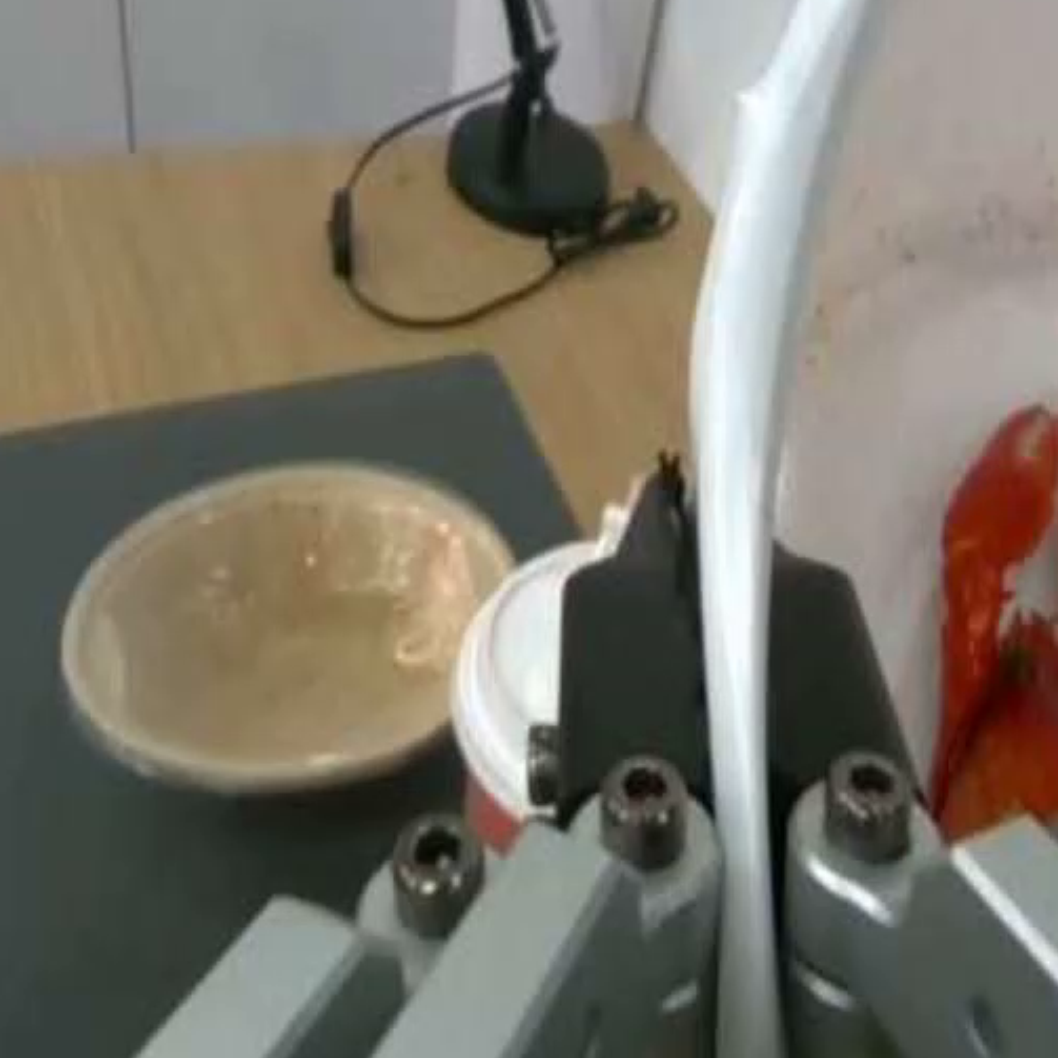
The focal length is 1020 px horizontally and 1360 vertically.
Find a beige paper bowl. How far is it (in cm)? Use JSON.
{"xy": [261, 638], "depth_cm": 53.1}
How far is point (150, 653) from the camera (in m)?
0.489
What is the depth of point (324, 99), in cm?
130.3
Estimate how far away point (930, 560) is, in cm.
17.9
